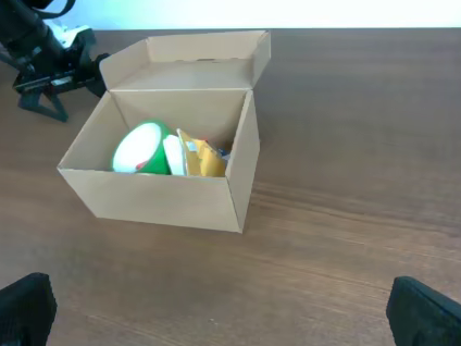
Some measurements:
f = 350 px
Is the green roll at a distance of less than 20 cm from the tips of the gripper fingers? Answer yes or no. no
